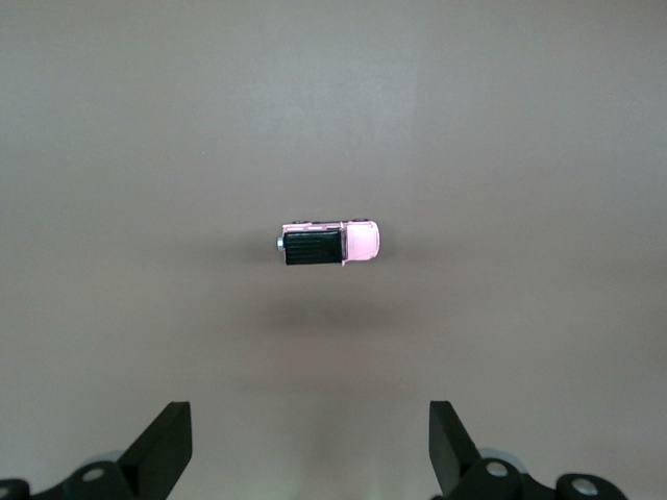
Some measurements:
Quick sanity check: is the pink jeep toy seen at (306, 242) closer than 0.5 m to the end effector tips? Yep
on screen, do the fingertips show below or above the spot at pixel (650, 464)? Above
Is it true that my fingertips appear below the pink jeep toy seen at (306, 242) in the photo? Yep
